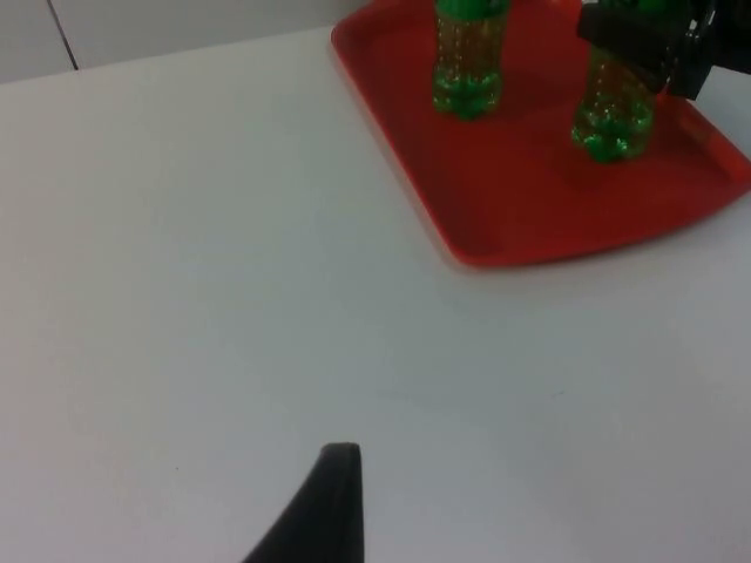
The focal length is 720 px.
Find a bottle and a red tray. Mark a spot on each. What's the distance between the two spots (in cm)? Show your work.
Bottle: at (471, 26), depth ≈ 56.3 cm
Red tray: at (509, 194), depth ≈ 56.6 cm
Gap in the image plane ≈ 13.3 cm
Depth gap = 56.6 - 56.3 = 0.3 cm
Straight-line distance = sqrt(gap in the image plane^2 + depth gap^2) = sqrt(13.3^2 + 0.3^2) = 13.3 cm
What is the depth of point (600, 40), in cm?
51.3
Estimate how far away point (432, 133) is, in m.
0.617
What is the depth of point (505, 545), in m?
0.393
